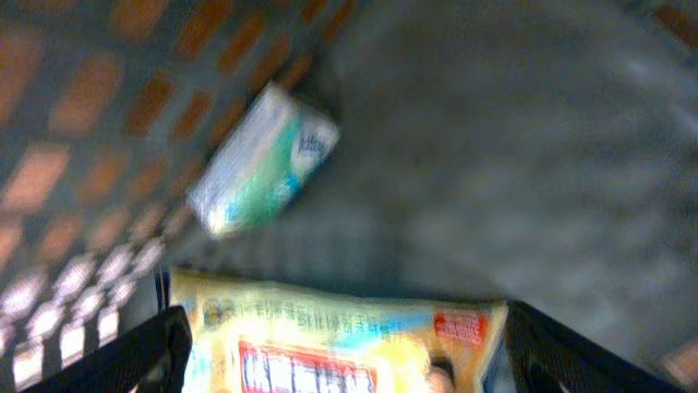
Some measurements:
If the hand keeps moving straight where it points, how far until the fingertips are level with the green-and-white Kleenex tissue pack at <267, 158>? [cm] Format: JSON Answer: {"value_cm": 8.8}
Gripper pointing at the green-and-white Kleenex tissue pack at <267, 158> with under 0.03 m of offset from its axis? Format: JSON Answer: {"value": false}
